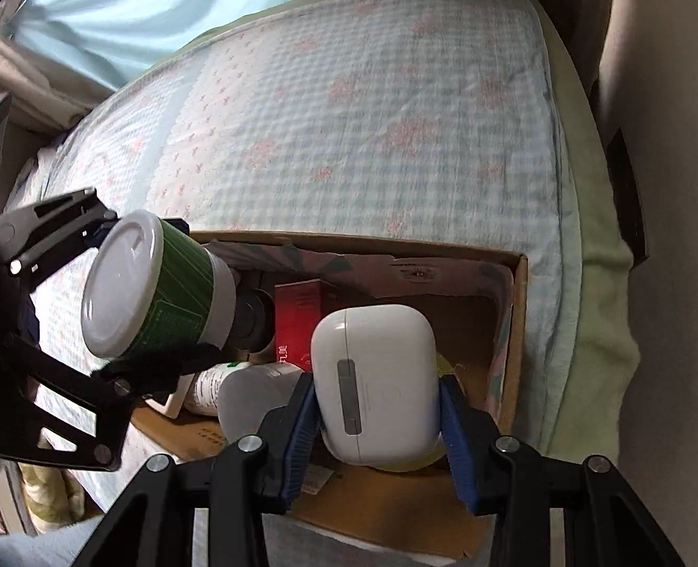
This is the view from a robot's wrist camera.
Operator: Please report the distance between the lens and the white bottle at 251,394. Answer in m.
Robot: 0.187 m
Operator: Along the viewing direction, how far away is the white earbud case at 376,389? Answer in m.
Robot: 0.098 m
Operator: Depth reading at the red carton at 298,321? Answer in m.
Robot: 0.226 m
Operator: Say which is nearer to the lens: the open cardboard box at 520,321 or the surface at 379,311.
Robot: the surface at 379,311
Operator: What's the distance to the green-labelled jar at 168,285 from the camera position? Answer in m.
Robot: 0.098 m
